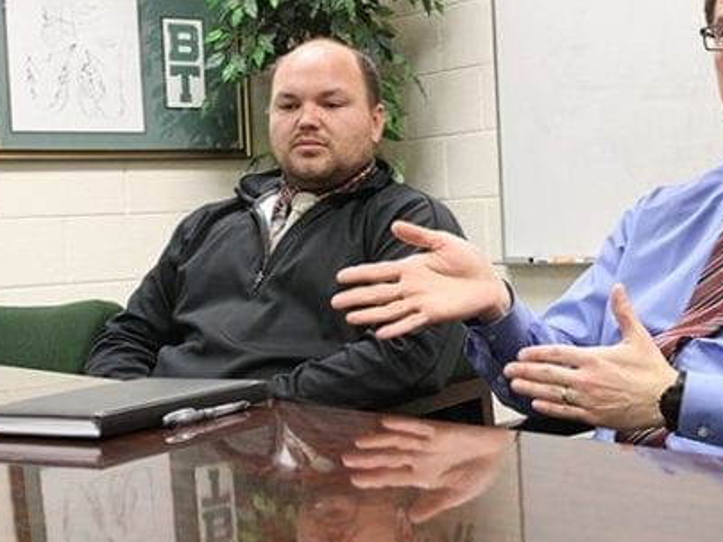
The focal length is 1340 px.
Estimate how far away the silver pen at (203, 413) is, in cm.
148.0
